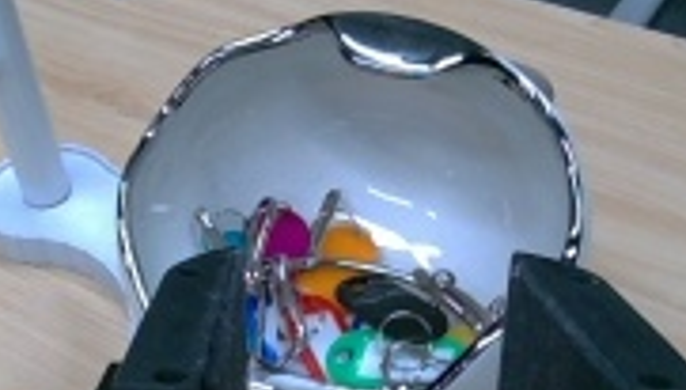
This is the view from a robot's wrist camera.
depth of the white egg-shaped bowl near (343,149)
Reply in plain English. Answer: The depth is 0.302 m.
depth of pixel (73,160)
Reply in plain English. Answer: The depth is 0.359 m.
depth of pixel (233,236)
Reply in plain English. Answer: The depth is 0.282 m.
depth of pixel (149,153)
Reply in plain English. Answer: The depth is 0.249 m.
